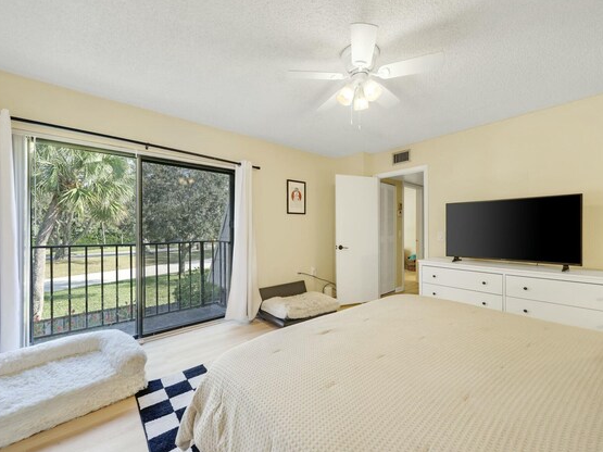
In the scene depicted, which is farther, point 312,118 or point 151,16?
point 312,118

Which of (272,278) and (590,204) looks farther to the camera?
(272,278)

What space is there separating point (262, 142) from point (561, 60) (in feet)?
9.66

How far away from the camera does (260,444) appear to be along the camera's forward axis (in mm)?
802

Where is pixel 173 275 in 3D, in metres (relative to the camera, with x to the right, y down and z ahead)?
(-1.71, 0.66, 3.55)

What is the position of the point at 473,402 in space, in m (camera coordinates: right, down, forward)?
(0.54, 0.56, 0.84)

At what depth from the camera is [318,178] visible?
4.36 meters

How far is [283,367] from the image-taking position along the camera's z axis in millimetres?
1042

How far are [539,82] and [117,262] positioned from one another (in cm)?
463

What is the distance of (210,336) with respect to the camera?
291cm

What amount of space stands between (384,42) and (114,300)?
3.89 m

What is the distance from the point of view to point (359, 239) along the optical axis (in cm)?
404

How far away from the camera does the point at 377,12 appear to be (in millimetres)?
1470

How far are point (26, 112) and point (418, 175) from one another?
204 inches

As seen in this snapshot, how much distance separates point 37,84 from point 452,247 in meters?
4.30

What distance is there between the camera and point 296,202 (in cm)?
401

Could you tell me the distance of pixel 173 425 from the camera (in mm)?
1597

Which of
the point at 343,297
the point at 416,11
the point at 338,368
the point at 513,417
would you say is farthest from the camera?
the point at 343,297

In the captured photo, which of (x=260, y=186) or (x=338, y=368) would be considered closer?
(x=338, y=368)

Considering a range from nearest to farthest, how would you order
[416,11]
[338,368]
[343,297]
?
[338,368] → [416,11] → [343,297]

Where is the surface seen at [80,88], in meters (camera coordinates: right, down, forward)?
(-1.90, -1.18, 2.31)

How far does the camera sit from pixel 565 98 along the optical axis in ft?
8.03

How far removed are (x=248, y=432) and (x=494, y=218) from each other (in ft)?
10.1
